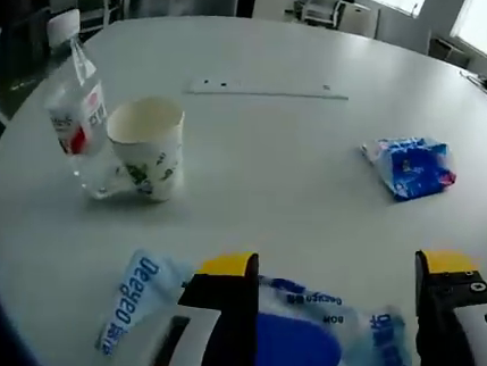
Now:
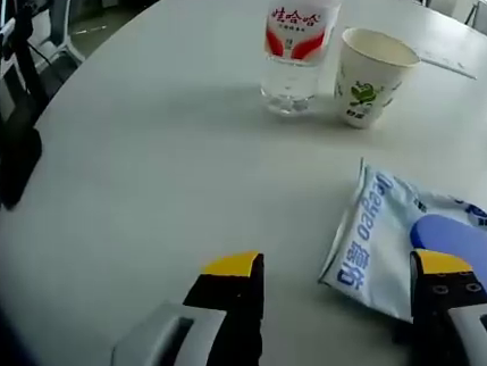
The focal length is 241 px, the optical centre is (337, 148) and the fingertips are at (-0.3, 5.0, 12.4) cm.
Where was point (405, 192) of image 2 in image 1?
[173, 276]
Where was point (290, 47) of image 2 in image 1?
[68, 145]
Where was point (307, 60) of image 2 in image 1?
[85, 153]
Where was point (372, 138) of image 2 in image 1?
[176, 207]
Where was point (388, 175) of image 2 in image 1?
[158, 258]
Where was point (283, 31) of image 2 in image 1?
[59, 133]
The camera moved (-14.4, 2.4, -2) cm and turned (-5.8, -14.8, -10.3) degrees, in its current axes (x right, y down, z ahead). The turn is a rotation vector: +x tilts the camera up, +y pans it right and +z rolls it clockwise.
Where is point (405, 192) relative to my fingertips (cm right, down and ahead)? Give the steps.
Match in image 1: (173, 276)
Lens distortion: too large to triangulate
Depth by eye ≈ 17.7 cm
Right of the camera ≈ 5.3 cm
Down from the camera ≈ 3.4 cm
Offset = (right, down, depth) - fingertips = (5.3, 3.4, 17.7) - (-0.3, 5.0, 12.4) = (5.6, -1.6, 5.3) cm
Is that point where the fingertips would close? no
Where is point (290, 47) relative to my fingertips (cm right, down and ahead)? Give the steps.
Match in image 1: (68, 145)
Lens distortion: too large to triangulate
Depth by eye ≈ 16.5 cm
Right of the camera ≈ -3.5 cm
Down from the camera ≈ -7.5 cm
Offset = (right, down, depth) - fingertips = (-3.5, -7.5, 16.5) - (-0.3, 5.0, 12.4) = (-3.2, -12.5, 4.1) cm
Is that point where the fingertips would close? no
